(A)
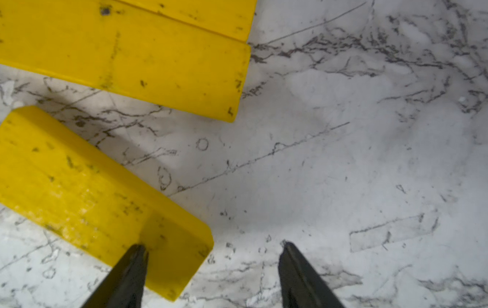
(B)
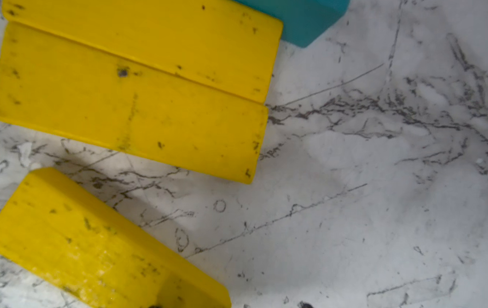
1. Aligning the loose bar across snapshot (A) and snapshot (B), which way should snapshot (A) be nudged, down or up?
down
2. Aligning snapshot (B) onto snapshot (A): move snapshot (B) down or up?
up
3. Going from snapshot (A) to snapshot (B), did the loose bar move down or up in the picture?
down
